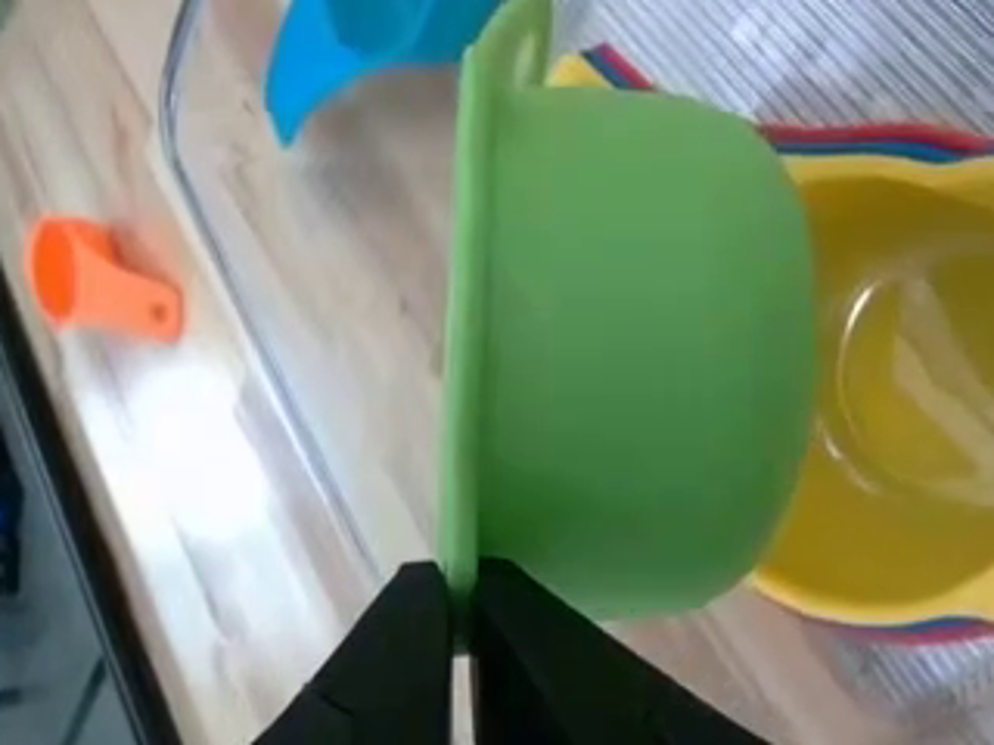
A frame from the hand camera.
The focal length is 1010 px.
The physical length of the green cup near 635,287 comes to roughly 60 millimeters.
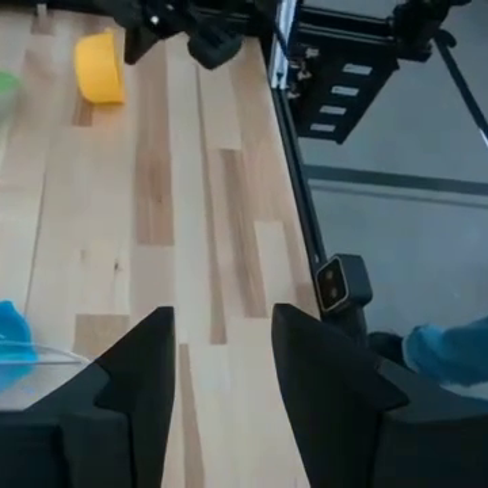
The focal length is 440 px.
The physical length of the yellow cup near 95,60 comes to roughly 70 millimeters.
